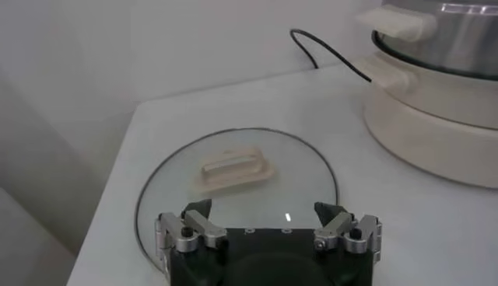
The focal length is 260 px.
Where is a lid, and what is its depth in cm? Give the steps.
Pixel: (253, 168)
Opposite edges: (135, 214), (327, 164)
Size in the image = √((327 − 135)² + (214 − 164)²) = 198 px
True size ≈ 27.9 cm
Depth = focal length × true size / size in the image = 260 × 27.9 / 198 = 36.6 cm
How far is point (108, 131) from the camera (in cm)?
65.0
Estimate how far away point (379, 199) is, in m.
0.326
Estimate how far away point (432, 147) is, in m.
0.320
